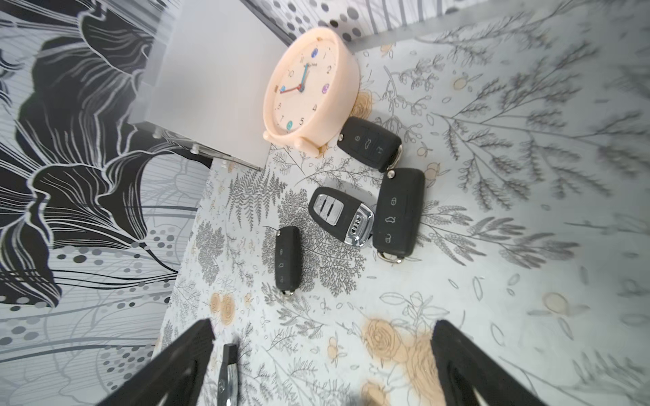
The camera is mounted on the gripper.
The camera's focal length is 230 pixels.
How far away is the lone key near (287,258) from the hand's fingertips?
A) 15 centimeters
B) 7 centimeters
A
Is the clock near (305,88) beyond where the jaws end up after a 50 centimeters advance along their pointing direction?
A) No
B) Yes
A
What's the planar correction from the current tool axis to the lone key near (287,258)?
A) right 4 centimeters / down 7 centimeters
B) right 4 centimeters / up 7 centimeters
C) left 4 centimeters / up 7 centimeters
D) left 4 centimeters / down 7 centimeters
D
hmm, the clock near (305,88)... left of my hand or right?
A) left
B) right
A
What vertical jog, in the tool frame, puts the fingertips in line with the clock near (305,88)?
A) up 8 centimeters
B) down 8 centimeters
A
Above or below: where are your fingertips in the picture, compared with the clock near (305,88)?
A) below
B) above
A
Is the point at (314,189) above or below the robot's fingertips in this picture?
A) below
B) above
B
